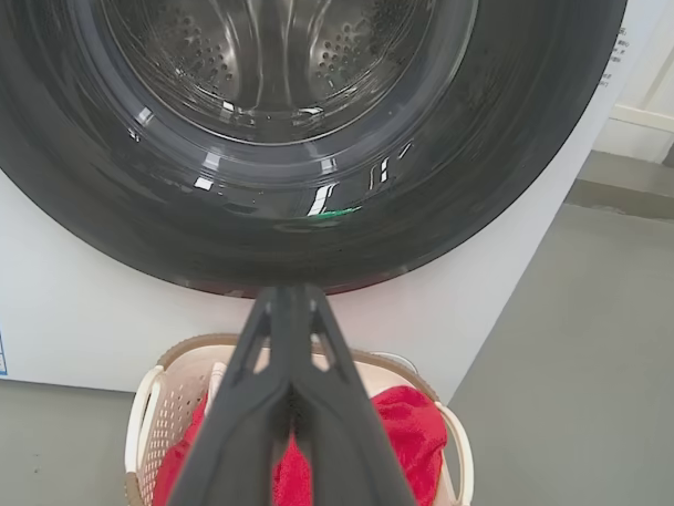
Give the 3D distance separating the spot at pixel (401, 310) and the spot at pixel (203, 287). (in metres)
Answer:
0.22 m
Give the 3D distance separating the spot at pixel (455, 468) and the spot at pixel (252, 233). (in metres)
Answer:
0.39 m
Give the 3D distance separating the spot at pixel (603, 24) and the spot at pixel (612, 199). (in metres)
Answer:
1.31 m
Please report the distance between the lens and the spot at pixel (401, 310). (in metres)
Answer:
0.60 m
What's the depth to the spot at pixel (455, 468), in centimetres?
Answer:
65 cm
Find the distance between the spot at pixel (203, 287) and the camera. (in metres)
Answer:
0.50 m
